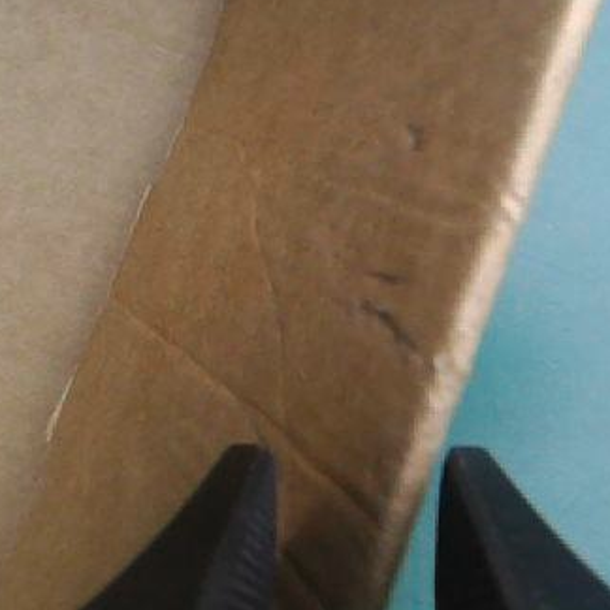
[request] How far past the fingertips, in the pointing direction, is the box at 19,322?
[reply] 0.092 m.
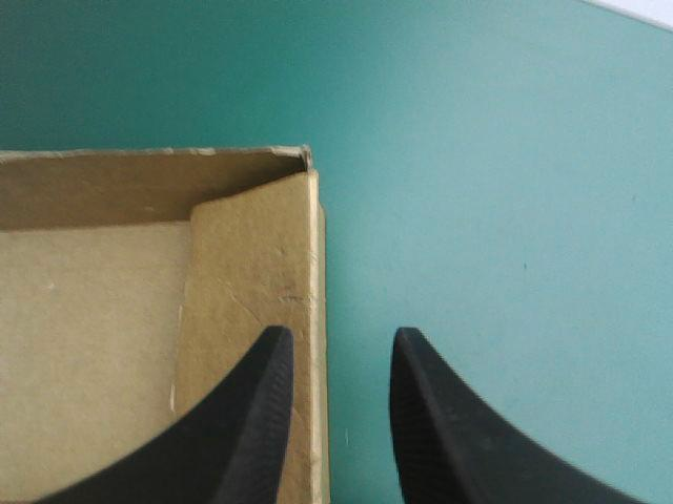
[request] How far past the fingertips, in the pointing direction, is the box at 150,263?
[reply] 0.225 m.
